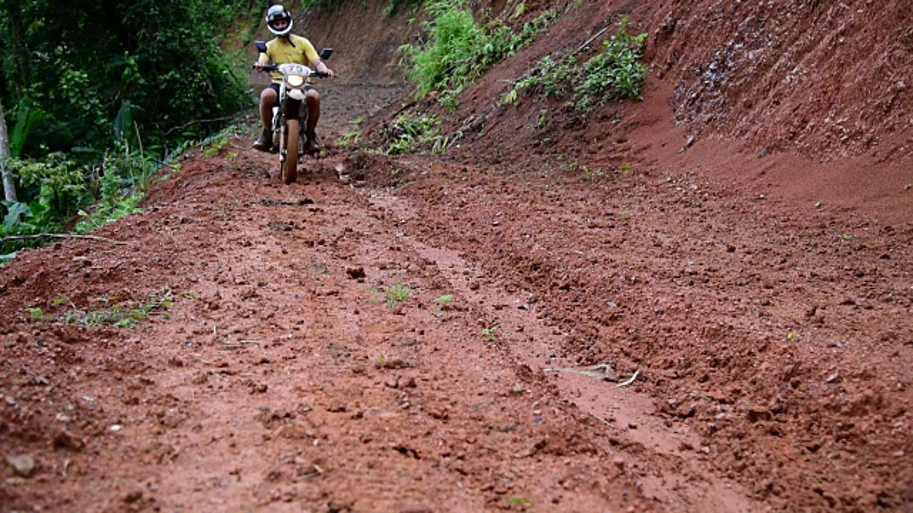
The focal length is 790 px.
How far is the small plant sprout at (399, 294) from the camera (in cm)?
493.8
